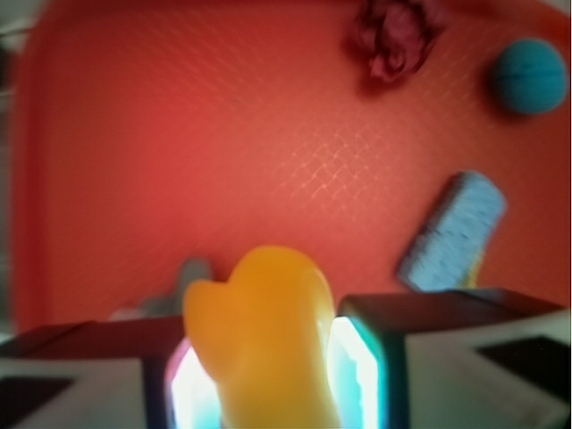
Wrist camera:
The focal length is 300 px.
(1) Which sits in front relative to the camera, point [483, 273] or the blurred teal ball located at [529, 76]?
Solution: The blurred teal ball located at [529, 76].
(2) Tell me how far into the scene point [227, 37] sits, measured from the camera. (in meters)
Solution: 0.154m.
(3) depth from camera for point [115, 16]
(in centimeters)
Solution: 15.5cm.
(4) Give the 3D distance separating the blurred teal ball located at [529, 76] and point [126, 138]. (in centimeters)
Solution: 20.9cm.
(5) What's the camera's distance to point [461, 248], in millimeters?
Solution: 143mm.
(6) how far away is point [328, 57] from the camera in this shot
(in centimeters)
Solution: 15.3cm.
